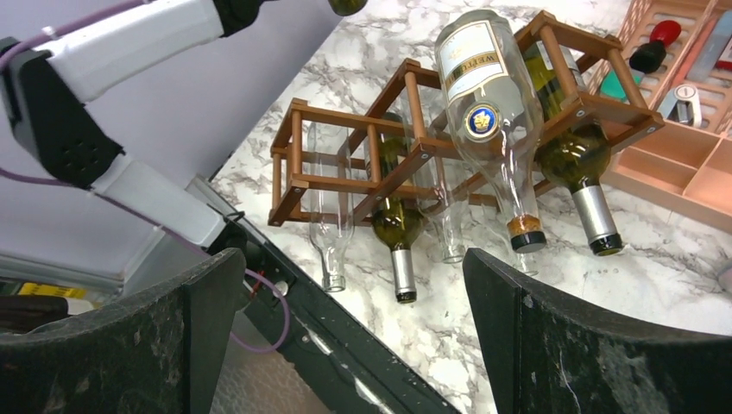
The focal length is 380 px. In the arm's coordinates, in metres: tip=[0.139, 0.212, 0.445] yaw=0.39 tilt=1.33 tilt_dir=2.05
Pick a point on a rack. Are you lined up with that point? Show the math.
Rack: pixel (634, 121)
Going straight down, the gripper lands at: (479, 347)
Gap right in the picture ≈ 0.206 m
Gap up in the picture ≈ 0.203 m
Picture right, in the arm's axes = (cos(yaw), sin(yaw)) = (cos(0.39), sin(0.39)) = (0.925, 0.380)
Picture up, in the arm's axes = (-sin(yaw), cos(yaw)) = (-0.380, 0.925)
Move = gap right × picture right + gap up × picture up = 0.206 × (0.925, 0.380) + 0.203 × (-0.380, 0.925) = (0.113, 0.266) m
Target = tip + move = (0.139, 0.212) + (0.113, 0.266) = (0.252, 0.478) m
Distance to move = √(0.113² + 0.266²) = 0.289 m
Lined up (within 0.02 m)? 0.289 ≥ 0.02, so no
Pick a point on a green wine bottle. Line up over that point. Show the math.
Green wine bottle: pixel (397, 219)
Going straight down, the gripper lands at: (479, 347)
Gap right in the picture ≈ -0.078 m
Gap up in the picture ≈ 0.164 m
Picture right, in the arm's axes = (cos(yaw), sin(yaw)) = (cos(0.39), sin(0.39)) = (0.925, 0.380)
Picture up, in the arm's axes = (-sin(yaw), cos(yaw)) = (-0.380, 0.925)
Move = gap right × picture right + gap up × picture up = -0.078 × (0.925, 0.380) + 0.164 × (-0.380, 0.925) = (-0.134, 0.122) m
Target = tip + move = (0.139, 0.212) + (-0.134, 0.122) = (0.005, 0.334) m
Distance to move = √((-0.134)² + 0.122²) = 0.181 m
Lined up before the move (within 0.02 m)? 0.181 ≥ 0.02, so no
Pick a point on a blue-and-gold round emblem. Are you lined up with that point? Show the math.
Blue-and-gold round emblem: pixel (481, 120)
Going straight down, the gripper lands at: (479, 347)
Gap right in the picture ≈ 0.055 m
Gap up in the picture ≈ 0.172 m
Picture right, in the arm's axes = (cos(yaw), sin(yaw)) = (cos(0.39), sin(0.39)) = (0.925, 0.380)
Picture up, in the arm's axes = (-sin(yaw), cos(yaw)) = (-0.380, 0.925)
Move = gap right × picture right + gap up × picture up = 0.055 × (0.925, 0.380) + 0.172 × (-0.380, 0.925) = (-0.014, 0.180) m
Target = tip + move = (0.139, 0.212) + (-0.014, 0.180) = (0.125, 0.392) m
Distance to move = √((-0.014)² + 0.180²) = 0.181 m
Lined up (within 0.02 m)? 0.181 ≥ 0.02, so no
